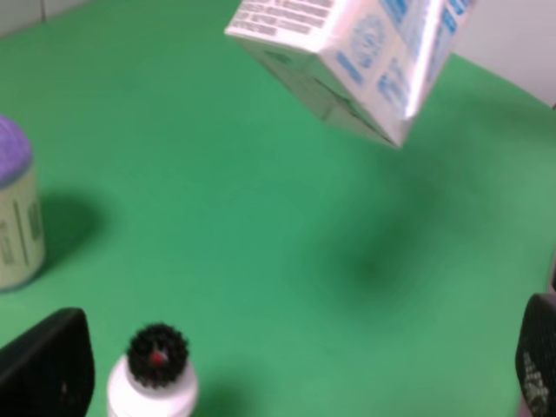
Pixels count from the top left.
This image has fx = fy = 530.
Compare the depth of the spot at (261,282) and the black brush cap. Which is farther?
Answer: spot at (261,282)
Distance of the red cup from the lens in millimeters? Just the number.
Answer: red cup not found
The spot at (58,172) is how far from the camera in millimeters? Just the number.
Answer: 434
